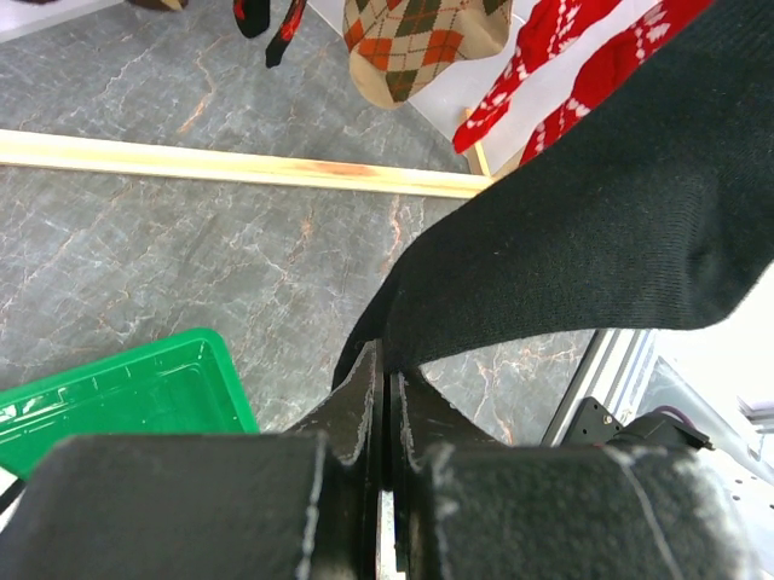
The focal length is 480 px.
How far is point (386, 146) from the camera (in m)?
0.624
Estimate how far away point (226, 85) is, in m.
0.555
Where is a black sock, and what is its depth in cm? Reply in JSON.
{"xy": [637, 224], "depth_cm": 13.1}
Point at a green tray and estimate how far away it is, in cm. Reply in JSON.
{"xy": [171, 386], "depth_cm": 41.2}
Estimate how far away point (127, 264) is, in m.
0.438
